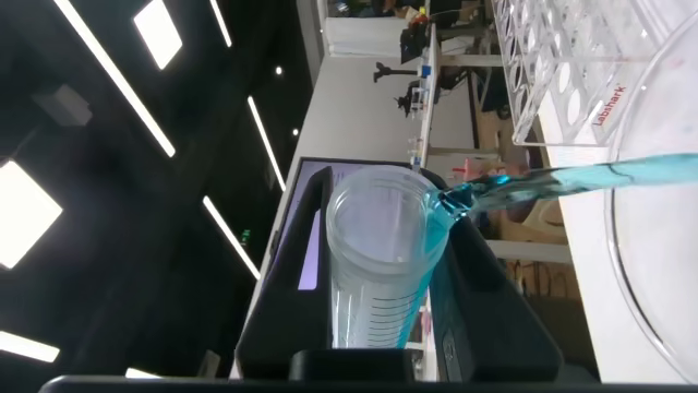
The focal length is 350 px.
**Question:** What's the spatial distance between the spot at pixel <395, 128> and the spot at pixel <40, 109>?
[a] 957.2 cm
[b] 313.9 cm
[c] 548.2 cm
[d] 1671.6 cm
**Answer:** [b]

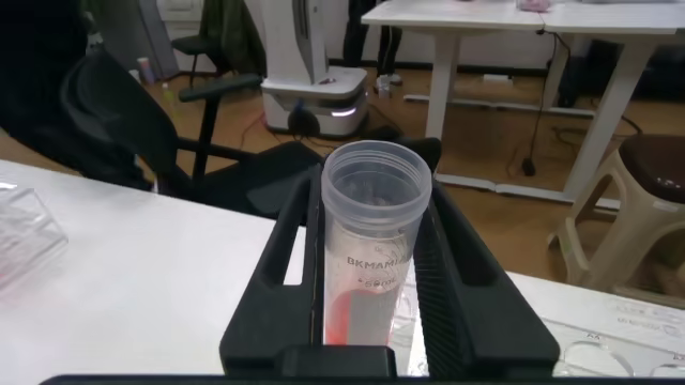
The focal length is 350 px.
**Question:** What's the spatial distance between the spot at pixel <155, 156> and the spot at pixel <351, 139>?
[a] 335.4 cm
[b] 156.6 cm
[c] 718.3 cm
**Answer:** [b]

